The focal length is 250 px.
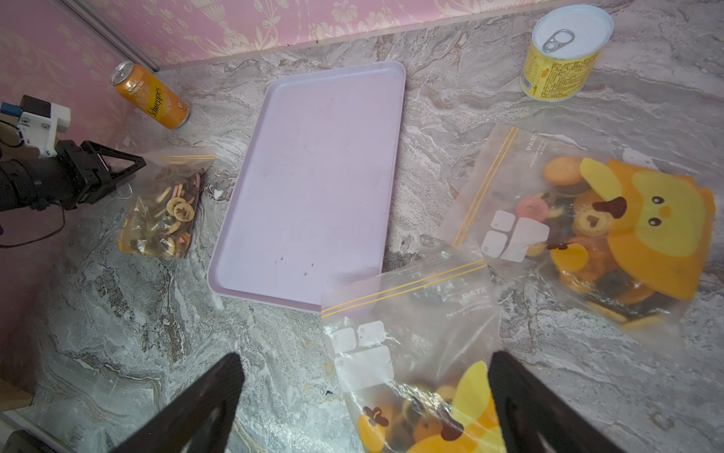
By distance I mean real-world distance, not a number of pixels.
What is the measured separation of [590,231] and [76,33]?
40.01 inches

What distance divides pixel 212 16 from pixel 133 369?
63.6 centimetres

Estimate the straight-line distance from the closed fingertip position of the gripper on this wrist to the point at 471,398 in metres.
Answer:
0.17

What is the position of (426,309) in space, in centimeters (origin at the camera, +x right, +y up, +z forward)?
(6.5, -8.2, 25.5)

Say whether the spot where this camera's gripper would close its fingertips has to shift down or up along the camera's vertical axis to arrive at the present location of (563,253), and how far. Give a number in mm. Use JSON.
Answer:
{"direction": "up", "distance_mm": 23}

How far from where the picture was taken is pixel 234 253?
0.40 meters

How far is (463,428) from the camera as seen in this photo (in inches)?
8.03

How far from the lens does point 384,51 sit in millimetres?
449

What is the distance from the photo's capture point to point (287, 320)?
1.108 feet

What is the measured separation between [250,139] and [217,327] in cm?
29.6

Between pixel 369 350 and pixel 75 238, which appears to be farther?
pixel 75 238

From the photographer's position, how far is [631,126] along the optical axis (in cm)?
29.2

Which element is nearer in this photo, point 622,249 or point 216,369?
point 216,369

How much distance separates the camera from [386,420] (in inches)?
8.71

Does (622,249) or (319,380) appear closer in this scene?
(622,249)

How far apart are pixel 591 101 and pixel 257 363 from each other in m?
0.52

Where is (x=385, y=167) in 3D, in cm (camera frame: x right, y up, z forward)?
(3.3, 7.4, 36.7)

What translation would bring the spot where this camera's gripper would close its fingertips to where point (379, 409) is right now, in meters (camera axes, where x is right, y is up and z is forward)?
(0.015, -0.105, 0.131)

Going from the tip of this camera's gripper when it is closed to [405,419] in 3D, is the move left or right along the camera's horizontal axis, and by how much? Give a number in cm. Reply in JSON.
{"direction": "right", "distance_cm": 3.7}

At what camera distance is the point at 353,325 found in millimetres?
263

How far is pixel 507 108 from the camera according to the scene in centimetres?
34.6

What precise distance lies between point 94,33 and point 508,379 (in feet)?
3.21

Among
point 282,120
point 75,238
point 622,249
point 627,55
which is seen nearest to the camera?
point 622,249

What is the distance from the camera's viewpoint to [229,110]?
1.723 feet

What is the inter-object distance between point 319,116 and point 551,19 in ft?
1.08

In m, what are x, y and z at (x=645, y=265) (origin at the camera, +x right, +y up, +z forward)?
(0.234, -0.034, 0.210)

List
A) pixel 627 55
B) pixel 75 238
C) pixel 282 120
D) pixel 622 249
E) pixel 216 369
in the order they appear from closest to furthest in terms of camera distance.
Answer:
pixel 216 369 < pixel 622 249 < pixel 627 55 < pixel 282 120 < pixel 75 238
